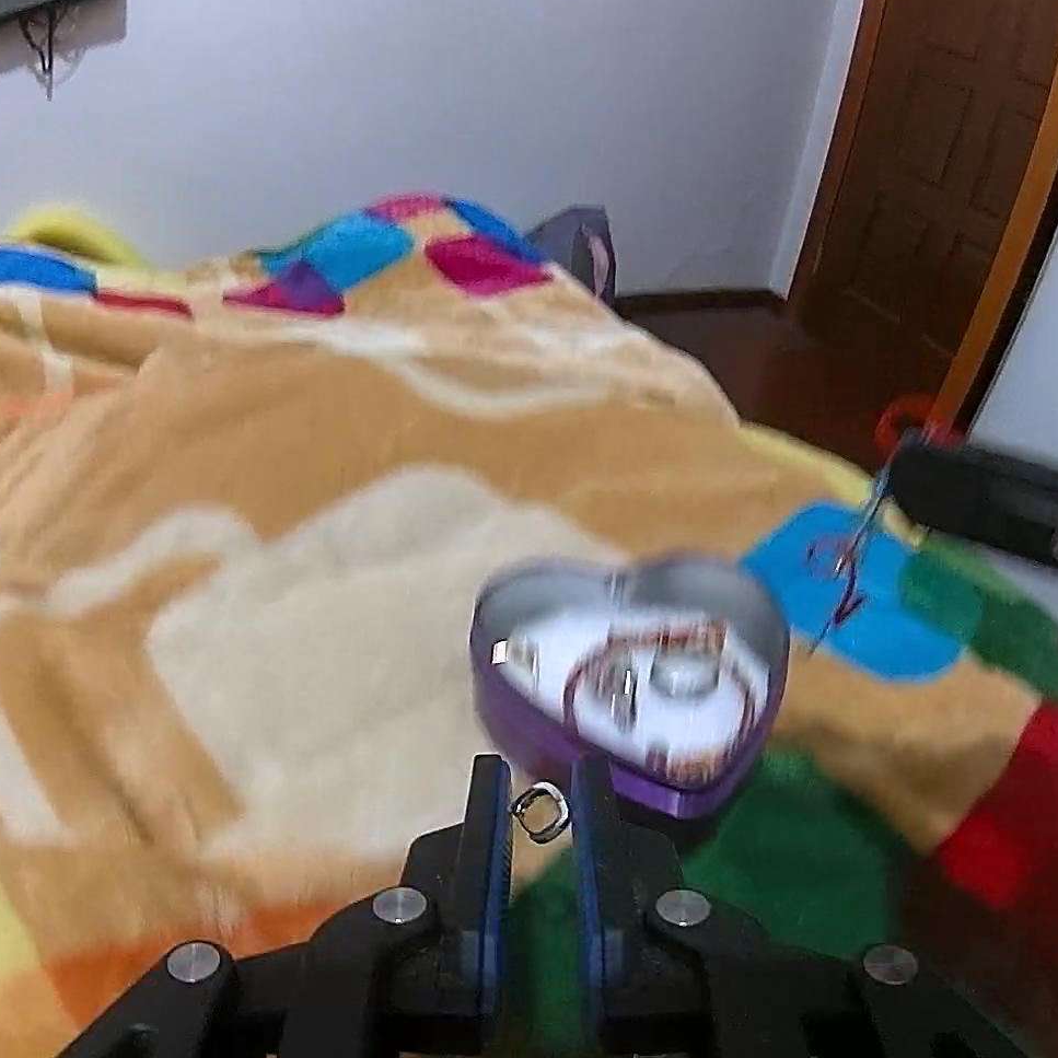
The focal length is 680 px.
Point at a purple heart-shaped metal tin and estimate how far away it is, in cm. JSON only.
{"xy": [717, 591], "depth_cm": 22.6}
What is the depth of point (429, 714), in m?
0.212
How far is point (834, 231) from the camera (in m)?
1.719
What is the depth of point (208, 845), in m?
0.170
